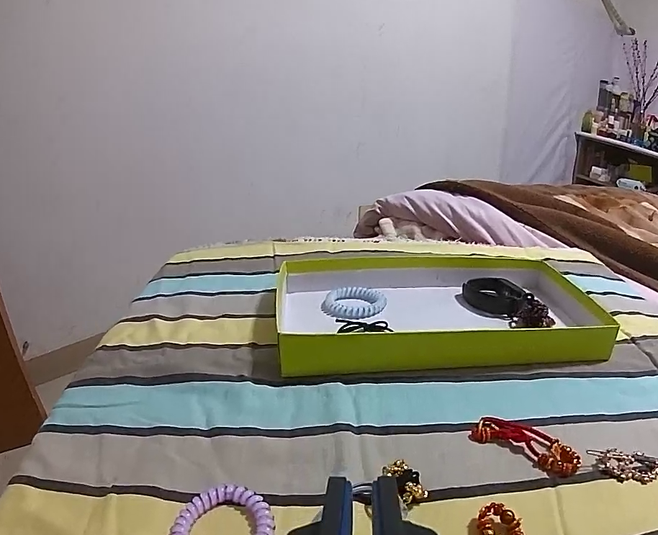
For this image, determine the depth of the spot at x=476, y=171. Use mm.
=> 1913 millimeters
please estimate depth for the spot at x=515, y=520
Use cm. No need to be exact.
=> 18 centimeters
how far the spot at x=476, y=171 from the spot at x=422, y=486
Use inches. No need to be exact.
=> 75 inches
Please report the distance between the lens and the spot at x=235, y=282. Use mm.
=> 467 millimeters
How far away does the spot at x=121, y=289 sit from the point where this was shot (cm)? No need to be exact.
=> 129 centimeters
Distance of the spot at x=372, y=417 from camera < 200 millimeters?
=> no
